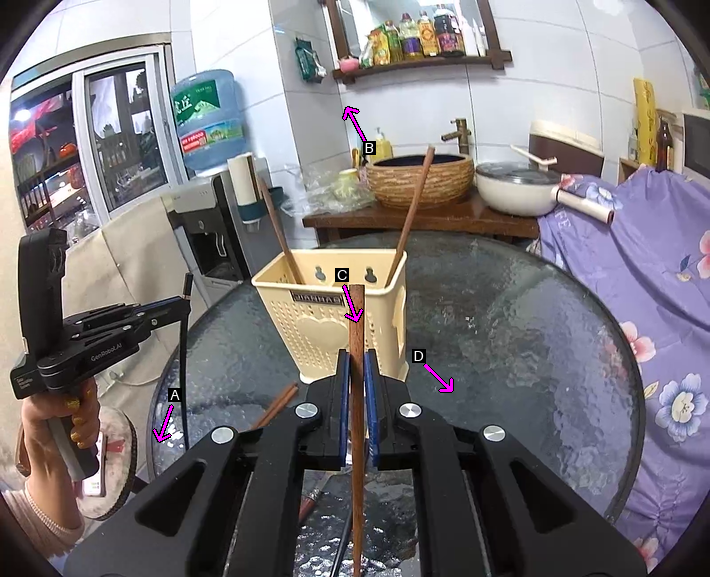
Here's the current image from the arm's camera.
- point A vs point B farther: Point B.
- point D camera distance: 29 cm.
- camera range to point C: 12 cm.
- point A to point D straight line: 40 cm.
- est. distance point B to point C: 130 cm.
